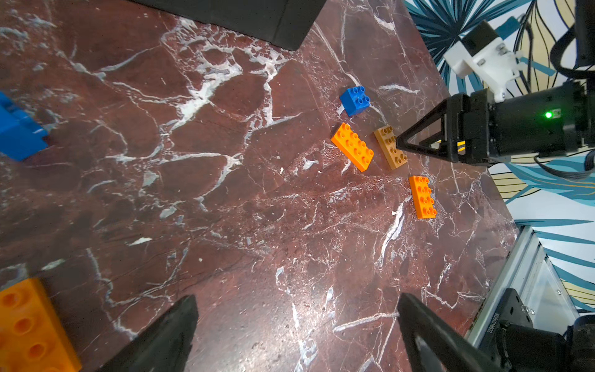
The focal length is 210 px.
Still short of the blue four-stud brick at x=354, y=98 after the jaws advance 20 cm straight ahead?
yes
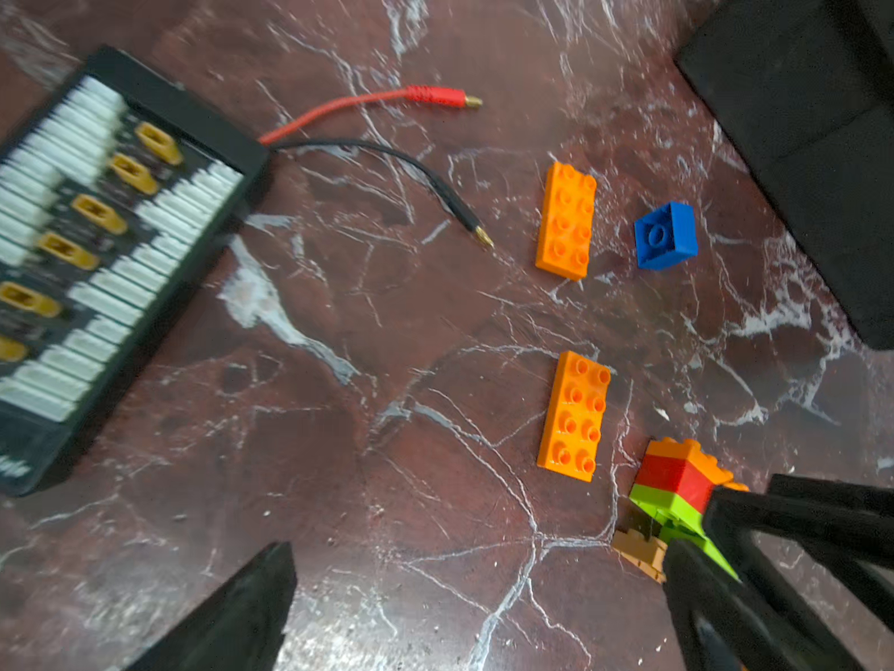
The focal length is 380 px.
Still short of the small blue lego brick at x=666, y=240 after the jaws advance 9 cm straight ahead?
yes
